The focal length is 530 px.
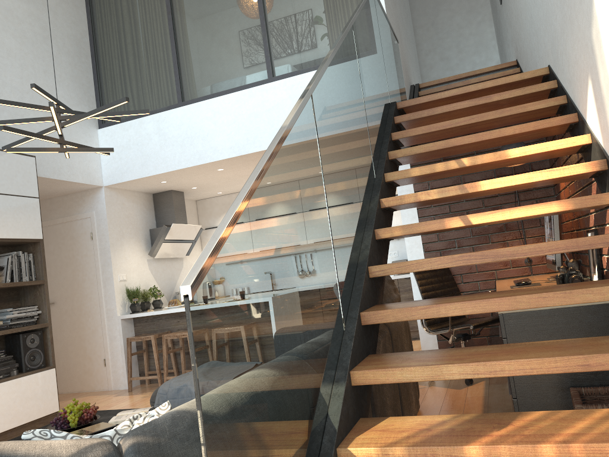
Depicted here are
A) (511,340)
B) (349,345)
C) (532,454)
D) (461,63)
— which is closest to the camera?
(532,454)

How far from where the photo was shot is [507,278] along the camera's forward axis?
4.70 metres

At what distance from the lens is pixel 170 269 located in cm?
733

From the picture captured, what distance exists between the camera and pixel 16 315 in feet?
15.1

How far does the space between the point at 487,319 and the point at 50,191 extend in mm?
5018

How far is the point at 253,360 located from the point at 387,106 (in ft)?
9.94

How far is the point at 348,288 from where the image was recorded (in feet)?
7.04

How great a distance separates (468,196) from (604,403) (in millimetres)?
1192

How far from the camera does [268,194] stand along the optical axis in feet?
4.97

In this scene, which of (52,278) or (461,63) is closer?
(52,278)

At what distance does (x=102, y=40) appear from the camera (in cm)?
645

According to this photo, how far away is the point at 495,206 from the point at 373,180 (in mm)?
2279

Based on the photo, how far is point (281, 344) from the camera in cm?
143

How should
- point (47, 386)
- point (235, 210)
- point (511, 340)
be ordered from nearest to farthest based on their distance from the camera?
point (235, 210), point (511, 340), point (47, 386)

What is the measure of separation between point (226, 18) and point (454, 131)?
3.41m

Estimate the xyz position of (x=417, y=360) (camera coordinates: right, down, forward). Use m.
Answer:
(0.40, 0.47, 1.86)

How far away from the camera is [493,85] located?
12.7 ft

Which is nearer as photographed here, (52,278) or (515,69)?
(515,69)

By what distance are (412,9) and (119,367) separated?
7.46 meters

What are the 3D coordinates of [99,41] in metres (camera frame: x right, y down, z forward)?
(-2.52, -2.29, 6.46)

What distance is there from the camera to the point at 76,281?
640cm

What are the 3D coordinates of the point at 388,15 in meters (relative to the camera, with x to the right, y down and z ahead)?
(0.86, -2.16, 5.36)

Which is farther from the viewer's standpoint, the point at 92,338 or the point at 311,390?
the point at 92,338
